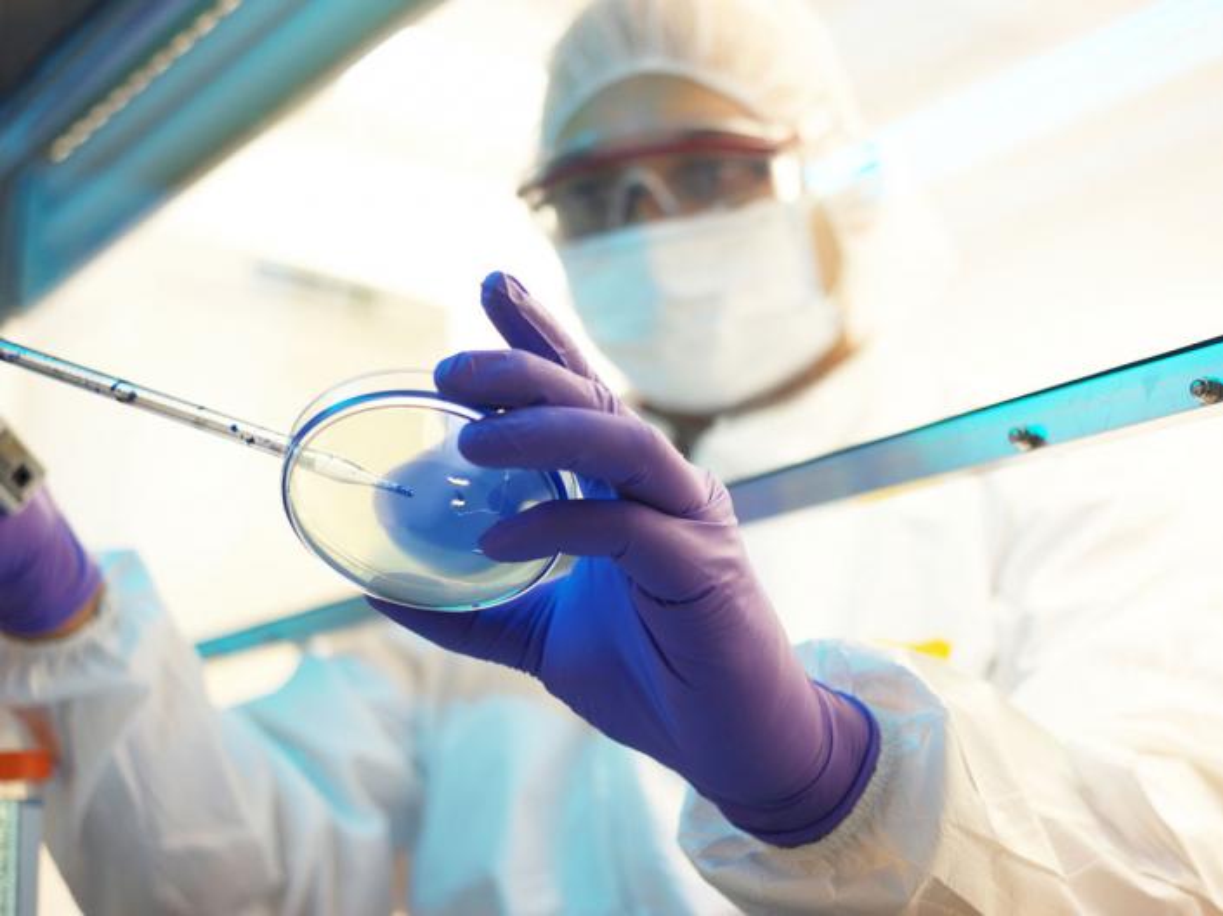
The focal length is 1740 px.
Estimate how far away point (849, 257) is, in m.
0.894
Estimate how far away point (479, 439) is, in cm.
52.5
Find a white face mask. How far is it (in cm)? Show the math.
Pixel: (705, 304)
Endpoints: (576, 304), (833, 304)
Apparent span = 833 - 576 = 257 px
Physical span ≈ 12.7 cm
Depth = focal length · physical span / apparent span = 1740 · 12.7 / 257 = 86.0 cm
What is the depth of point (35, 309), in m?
0.943
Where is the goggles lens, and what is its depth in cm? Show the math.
Pixel: (653, 183)
Endpoints: (528, 202), (774, 162)
Apparent span = √((774 - 528)² + (202 - 162)²) = 249 px
Physical span ≈ 12.2 cm
Depth = focal length · physical span / apparent span = 1740 · 12.2 / 249 = 85.3 cm
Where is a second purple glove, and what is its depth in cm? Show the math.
Pixel: (644, 592)
Endpoints: (472, 353), (816, 837)
Apparent span = √((816 - 472)² + (837 - 353)²) = 594 px
Physical span ≈ 19.5 cm
Depth = focal length · physical span / apparent span = 1740 · 19.5 / 594 = 57.1 cm
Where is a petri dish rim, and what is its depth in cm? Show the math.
Pixel: (431, 405)
Endpoints: (299, 418), (545, 575)
Apparent span = √((545 - 299)² + (575 - 418)²) = 292 px
Physical span ≈ 9.3 cm
Depth = focal length · physical span / apparent span = 1740 · 9.3 / 292 = 55.4 cm
